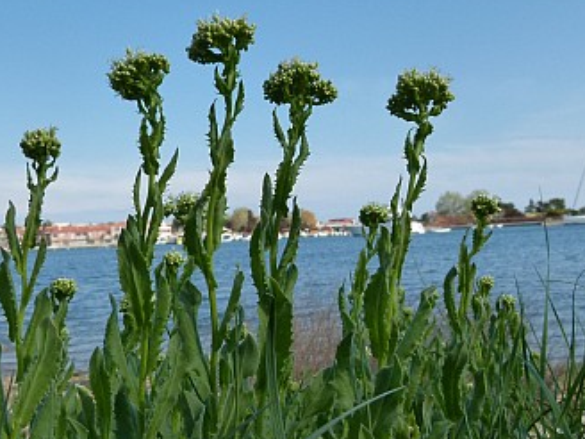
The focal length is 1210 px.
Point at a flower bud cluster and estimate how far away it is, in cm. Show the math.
Position in the image: (298, 84)
Edges: (264, 81), (336, 90)
Size in pixels = sqrt((336 - 264)^2 + (90 - 81)^2) = 73 px
True size: about 3.5 cm
Depth = focal length * true size / size in pixels = 1210 * 3.5 / 73 = 58.0 cm
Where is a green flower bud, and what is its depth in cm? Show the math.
Position in the image: (420, 95)
Edges: (386, 107), (448, 82)
Size in pixels = sqrt((448 - 386)^2 + (107 - 82)^2) = 67 px
True size: about 3.5 cm
Depth = focal length * true size / size in pixels = 1210 * 3.5 / 67 = 63.2 cm
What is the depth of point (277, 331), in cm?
49.8
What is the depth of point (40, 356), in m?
0.493
